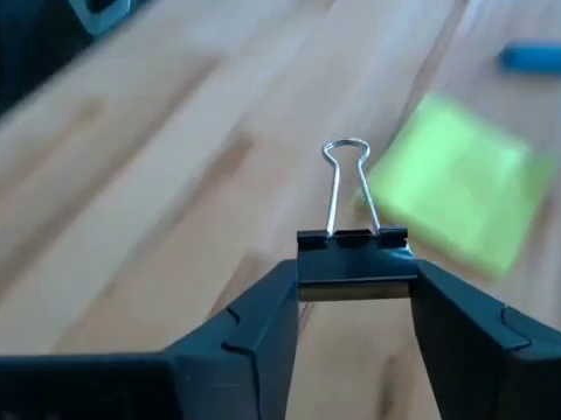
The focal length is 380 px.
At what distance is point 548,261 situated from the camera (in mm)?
154

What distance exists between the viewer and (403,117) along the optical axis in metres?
0.210

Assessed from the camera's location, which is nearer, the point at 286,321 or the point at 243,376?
the point at 243,376

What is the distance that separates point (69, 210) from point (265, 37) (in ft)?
0.541

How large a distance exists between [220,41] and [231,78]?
4.2 centimetres

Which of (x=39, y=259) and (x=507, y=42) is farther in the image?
(x=507, y=42)

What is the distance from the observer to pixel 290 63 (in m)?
0.246

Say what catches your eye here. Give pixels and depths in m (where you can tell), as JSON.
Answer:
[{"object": "wire handles", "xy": [346, 175]}, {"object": "black binder clip", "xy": [355, 254], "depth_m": 0.104}]

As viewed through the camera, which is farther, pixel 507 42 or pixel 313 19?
pixel 313 19

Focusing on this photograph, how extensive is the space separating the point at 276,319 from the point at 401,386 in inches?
3.55

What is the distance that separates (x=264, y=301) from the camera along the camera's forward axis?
0.078 metres

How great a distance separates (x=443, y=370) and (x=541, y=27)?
270 mm

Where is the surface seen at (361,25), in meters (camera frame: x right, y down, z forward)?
(0.057, -0.130, 0.262)

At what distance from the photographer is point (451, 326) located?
73 mm

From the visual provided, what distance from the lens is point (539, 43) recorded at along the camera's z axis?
0.763 ft

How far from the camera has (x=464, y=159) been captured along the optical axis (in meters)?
0.181

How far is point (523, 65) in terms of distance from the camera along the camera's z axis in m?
0.217

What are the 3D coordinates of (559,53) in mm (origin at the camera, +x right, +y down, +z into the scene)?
(170, -96, 214)
